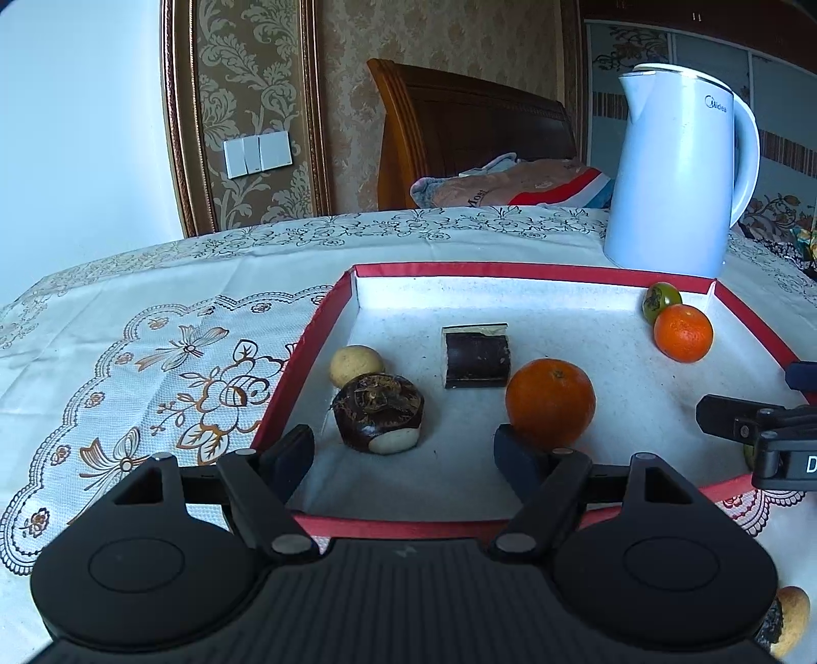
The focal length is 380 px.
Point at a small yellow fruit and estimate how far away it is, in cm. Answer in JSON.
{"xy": [356, 364], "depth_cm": 19.0}
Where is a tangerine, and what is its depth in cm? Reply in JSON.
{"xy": [682, 332], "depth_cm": 19.9}
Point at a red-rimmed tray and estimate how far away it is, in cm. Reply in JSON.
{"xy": [317, 332], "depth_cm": 21.0}
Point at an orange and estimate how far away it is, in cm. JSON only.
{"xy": [551, 402], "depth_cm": 15.3}
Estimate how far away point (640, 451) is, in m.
0.157
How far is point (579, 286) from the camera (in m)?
0.263
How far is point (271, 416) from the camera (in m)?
0.149
